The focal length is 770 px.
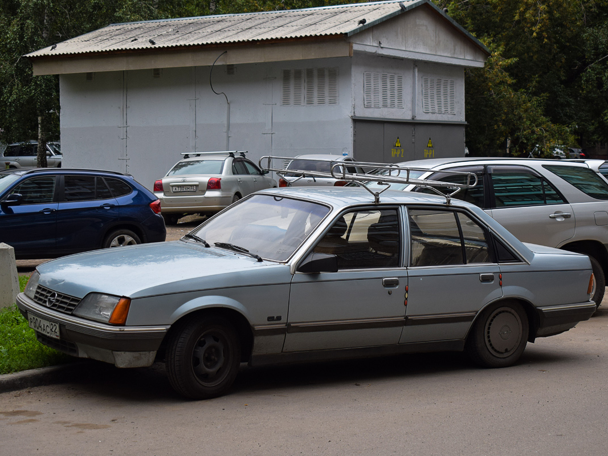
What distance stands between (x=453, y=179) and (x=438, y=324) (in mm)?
3508

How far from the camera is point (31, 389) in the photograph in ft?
19.2

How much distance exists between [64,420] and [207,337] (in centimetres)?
108

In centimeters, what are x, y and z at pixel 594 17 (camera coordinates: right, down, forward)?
(1333, -965, 3543)

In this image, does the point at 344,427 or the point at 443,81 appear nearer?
the point at 344,427

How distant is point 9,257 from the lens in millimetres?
7818

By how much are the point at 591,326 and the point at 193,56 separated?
15631mm

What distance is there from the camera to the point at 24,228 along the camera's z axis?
36.4 feet

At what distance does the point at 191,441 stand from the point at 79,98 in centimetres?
2239

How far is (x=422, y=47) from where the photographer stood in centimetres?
2280

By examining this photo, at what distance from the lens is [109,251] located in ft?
20.8

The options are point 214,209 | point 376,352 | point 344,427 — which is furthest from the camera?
point 214,209

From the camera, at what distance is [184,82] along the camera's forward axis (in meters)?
23.4

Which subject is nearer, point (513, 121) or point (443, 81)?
point (443, 81)

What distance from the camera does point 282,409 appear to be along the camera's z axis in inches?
214

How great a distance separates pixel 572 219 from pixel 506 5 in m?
23.7

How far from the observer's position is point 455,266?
645 cm

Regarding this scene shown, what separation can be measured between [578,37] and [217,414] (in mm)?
33227

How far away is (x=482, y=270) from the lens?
656 centimetres

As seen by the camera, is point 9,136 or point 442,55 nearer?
point 442,55

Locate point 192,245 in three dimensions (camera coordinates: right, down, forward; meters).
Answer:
(-0.93, 0.15, 6.43)

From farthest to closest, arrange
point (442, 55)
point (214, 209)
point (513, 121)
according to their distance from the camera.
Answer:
point (513, 121) > point (442, 55) > point (214, 209)

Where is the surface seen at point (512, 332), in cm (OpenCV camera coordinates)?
(184, 92, 683)
